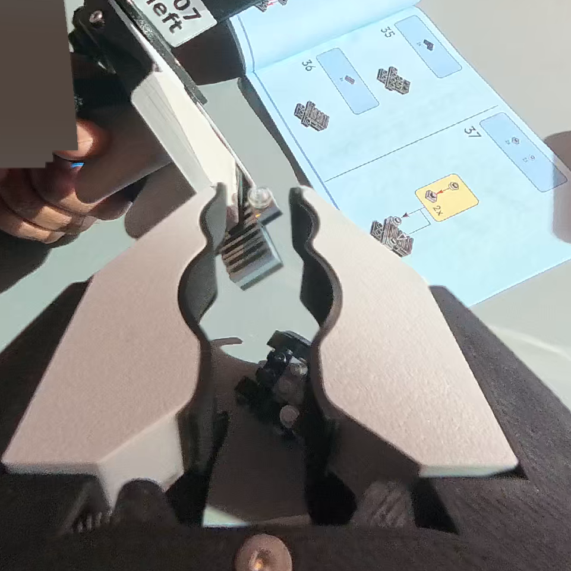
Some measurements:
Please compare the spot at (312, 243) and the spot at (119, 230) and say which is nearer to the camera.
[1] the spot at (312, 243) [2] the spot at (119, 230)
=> [1] the spot at (312, 243)
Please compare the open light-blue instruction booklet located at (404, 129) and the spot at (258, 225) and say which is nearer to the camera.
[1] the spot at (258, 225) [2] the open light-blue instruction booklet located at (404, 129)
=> [1] the spot at (258, 225)
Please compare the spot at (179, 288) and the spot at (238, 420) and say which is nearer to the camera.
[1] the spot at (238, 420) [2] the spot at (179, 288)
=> [2] the spot at (179, 288)
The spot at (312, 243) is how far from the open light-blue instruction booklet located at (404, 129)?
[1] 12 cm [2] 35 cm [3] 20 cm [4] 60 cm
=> [3] 20 cm
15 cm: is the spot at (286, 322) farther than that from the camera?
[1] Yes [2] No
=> [1] Yes
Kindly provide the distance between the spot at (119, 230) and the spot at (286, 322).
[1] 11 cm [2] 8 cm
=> [1] 11 cm
